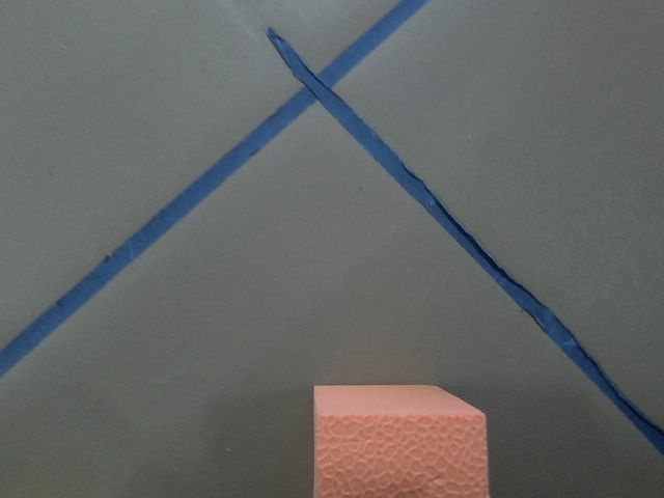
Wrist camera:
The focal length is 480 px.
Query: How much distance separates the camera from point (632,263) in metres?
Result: About 0.242m.
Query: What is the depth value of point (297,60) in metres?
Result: About 0.249m.
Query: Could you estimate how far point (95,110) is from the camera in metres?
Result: About 0.242m.
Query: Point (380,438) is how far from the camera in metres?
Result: About 0.168m.
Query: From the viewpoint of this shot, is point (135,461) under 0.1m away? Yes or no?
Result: No.
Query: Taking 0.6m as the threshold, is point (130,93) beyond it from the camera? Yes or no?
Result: No.
